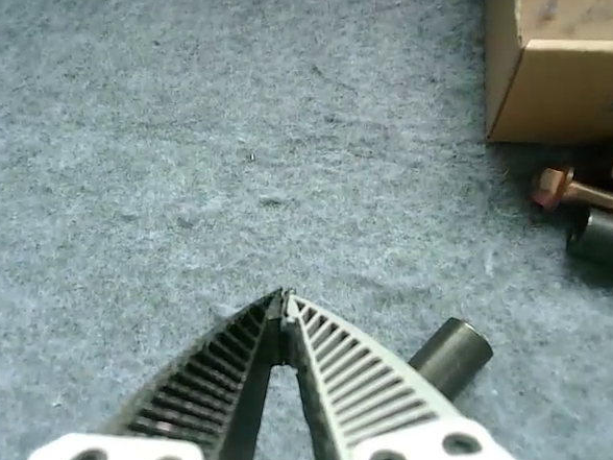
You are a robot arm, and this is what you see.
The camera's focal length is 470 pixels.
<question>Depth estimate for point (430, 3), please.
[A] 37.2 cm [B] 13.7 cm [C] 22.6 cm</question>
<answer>[C] 22.6 cm</answer>
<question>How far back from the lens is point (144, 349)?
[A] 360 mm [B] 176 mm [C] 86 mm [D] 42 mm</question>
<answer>[B] 176 mm</answer>
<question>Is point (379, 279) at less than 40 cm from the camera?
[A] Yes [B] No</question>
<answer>[A] Yes</answer>
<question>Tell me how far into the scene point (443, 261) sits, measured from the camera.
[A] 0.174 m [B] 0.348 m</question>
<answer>[A] 0.174 m</answer>
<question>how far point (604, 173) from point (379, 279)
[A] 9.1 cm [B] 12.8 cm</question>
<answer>[A] 9.1 cm</answer>
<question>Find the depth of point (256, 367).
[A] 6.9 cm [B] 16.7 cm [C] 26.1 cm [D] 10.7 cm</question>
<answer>[D] 10.7 cm</answer>
